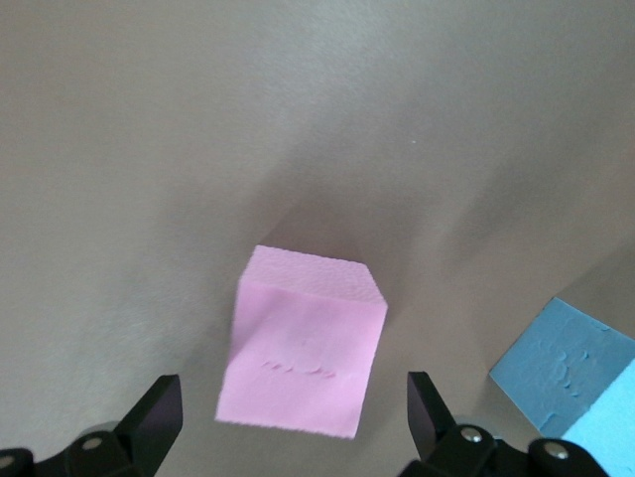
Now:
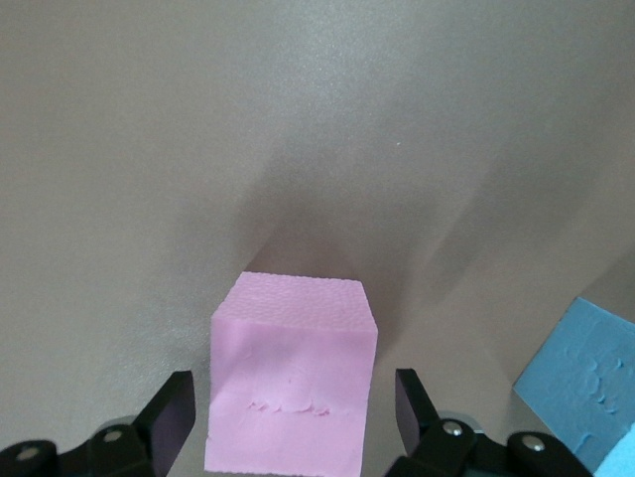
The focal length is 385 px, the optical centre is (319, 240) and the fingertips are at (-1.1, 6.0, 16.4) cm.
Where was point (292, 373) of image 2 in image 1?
[306, 337]
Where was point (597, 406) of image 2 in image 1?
[563, 390]
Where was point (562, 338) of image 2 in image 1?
[537, 332]
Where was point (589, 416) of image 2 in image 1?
[555, 398]
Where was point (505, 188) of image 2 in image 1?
[504, 193]
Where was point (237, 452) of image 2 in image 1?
[248, 405]
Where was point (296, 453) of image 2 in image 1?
[301, 410]
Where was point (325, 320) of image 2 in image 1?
[340, 293]
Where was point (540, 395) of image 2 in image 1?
[513, 379]
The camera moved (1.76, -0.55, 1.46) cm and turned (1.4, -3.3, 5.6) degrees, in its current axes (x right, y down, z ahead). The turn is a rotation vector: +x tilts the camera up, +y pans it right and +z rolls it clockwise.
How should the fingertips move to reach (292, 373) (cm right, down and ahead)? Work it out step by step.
In image 1: (306, 337)
Lens distortion: small
Without the rotation = (306, 337) rotated by (-1.4, 3.3, -5.6) degrees = (338, 347)
Parallax in x = 338 - 292 = 46 px
Pixels from centre = 338 - 319 = 19 px
Depth = (focal length * move right - pixels from centre * move ahead) / parallax = (385 * 1.76 - 19 * 1.46) / 46 = (677.6 - 27.74) / 46 = 649.86 / 46 = 14.1 cm
Right of the camera = (x - centre x) * depth / focal length = (292 - 319) * 14.1 / 385 = -1.0 cm
Down from the camera = (y - centre y) * depth / focal length = (373 - 240) * 14.1 / 385 = 4.9 cm
From the fingertips = (right, down, depth) - fingertips = (-1.0, 4.9, 14.1) - (-1.1, 6.0, 16.4) = (0.1, -1.1, -2.3) cm
Between the fingers? maybe
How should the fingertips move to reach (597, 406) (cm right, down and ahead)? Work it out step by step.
In image 1: (563, 390)
Lens distortion: small
Without the rotation = (563, 390) rotated by (-1.4, 3.3, -5.6) degrees = (613, 380)
Parallax in y = 380 - 406 = -26 px
Pixels from centre = 380 - 240 = 140 px
Depth = (focal length * move down - pixels from centre * move ahead) / parallax = (385 * (-0.55) - 140 * 1.46) / (-26) = (-211.75 - 204.4) / (-26) = -416.15 / (-26) = 16.0 cm
Right of the camera ~ 11.7 cm
Down from the camera ~ 7.0 cm
From the fingertips = (right, down, depth) - fingertips = (11.7, 7.0, 16.0) - (-1.1, 6.0, 16.4) = (12.8, 1.0, -0.4) cm
Between the fingers? no
